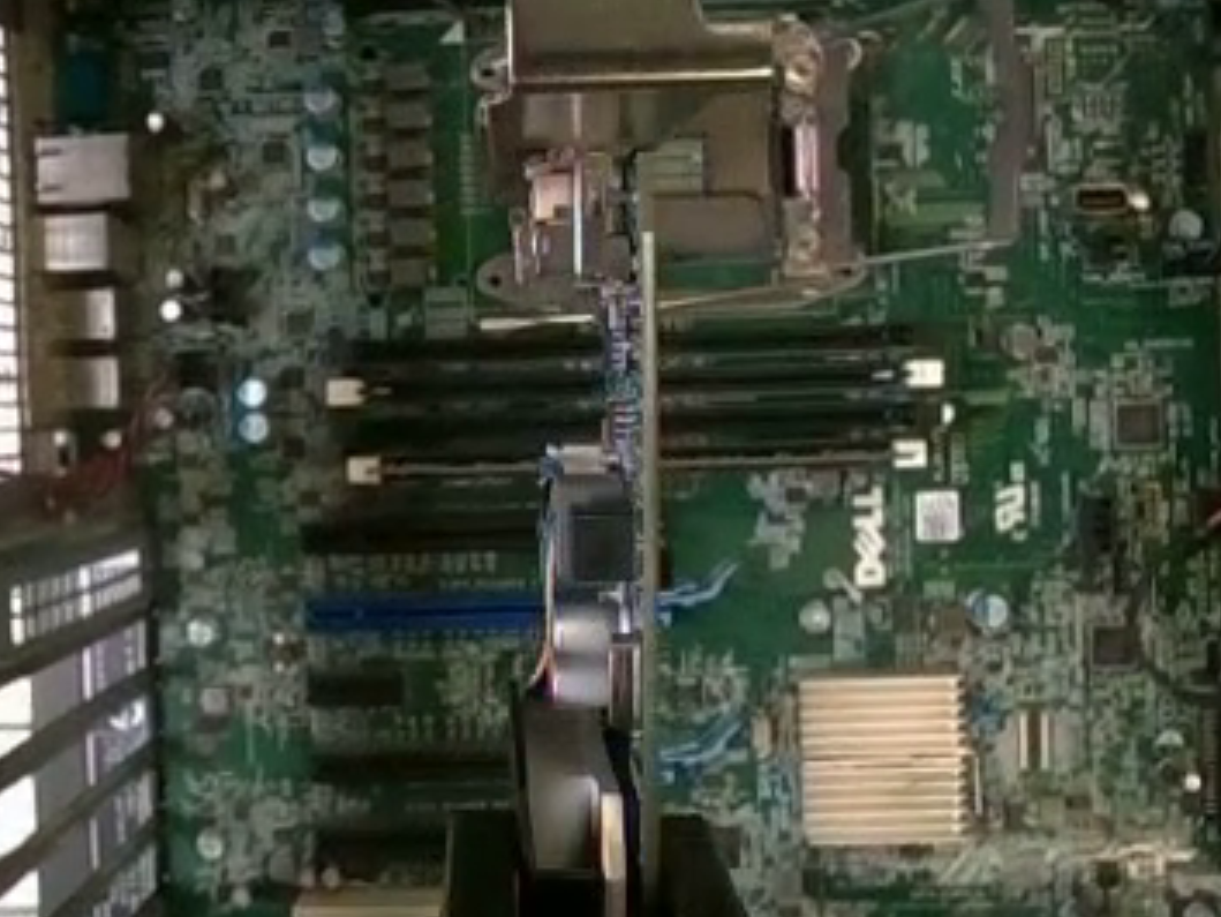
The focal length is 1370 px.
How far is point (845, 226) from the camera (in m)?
0.344
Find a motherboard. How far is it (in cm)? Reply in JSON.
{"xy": [946, 614], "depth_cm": 35.6}
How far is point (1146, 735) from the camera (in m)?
0.353
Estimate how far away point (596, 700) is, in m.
0.148
